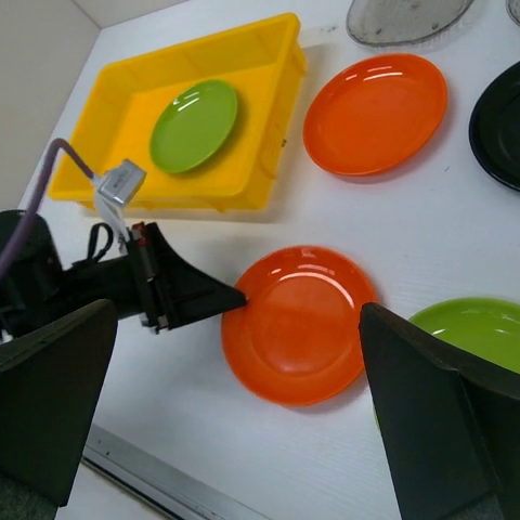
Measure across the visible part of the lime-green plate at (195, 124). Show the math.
Real size ≈ 14.6 cm
Opposite edges: (156, 163), (232, 88)
Apparent size = √((232 - 156)² + (163 - 88)²) = 107 px
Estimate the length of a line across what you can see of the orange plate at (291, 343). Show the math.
Real size ≈ 15.0 cm
Opposite edges: (283, 403), (310, 246)
Apparent size = √((310 - 283)² + (403 - 246)²) = 159 px
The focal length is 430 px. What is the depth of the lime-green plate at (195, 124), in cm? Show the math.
Depth = focal length · real size / apparent size = 430 · 14.6 / 107 = 58.7 cm
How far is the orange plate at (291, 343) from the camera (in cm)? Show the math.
Depth = focal length · real size / apparent size = 430 · 15.0 / 159 = 40.6 cm
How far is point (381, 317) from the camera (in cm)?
12.6
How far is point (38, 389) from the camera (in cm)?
9.7
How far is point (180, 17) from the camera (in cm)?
74.7
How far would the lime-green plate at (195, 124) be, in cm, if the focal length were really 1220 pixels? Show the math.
Depth = focal length · real size / apparent size = 1220 · 14.6 / 107 = 166.5 cm
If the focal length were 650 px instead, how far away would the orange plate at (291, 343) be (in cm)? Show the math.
Depth = focal length · real size / apparent size = 650 · 15.0 / 159 = 61.3 cm
